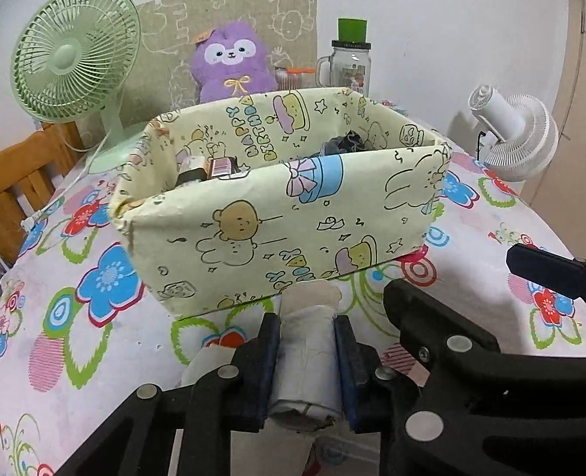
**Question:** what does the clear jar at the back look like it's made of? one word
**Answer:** Glass

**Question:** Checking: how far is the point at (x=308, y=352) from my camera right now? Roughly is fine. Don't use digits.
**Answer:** Ten centimetres.

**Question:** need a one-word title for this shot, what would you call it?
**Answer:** Tabletop

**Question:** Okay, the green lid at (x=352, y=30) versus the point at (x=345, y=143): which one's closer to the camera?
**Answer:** The point at (x=345, y=143).

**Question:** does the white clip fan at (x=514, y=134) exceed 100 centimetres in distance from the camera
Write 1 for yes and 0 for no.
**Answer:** 0

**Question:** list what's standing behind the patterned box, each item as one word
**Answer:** fans, plush, jar

